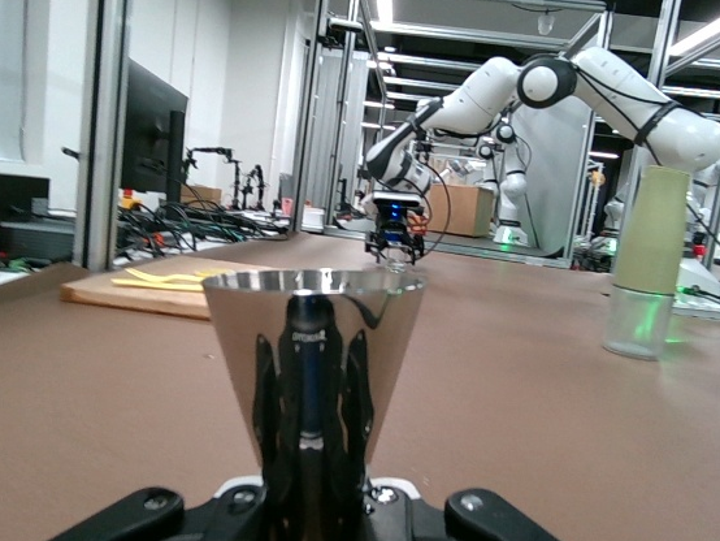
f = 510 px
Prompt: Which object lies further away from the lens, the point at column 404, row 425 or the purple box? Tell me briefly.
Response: I don't see a purple box.

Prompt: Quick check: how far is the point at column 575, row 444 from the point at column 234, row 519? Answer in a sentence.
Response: The segment joining the point at column 575, row 444 and the point at column 234, row 519 has a length of 12.3 in.

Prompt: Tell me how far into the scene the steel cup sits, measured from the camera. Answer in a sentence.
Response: The camera sees the steel cup at a depth of 3.8 in.

